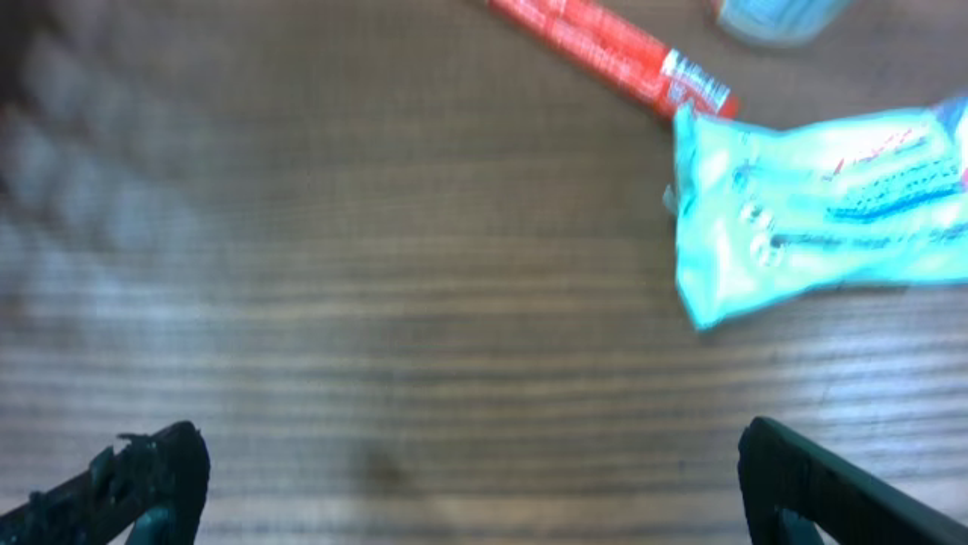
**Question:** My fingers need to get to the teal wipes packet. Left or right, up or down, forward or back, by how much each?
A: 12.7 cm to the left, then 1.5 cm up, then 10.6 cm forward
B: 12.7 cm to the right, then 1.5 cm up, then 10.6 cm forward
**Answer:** B

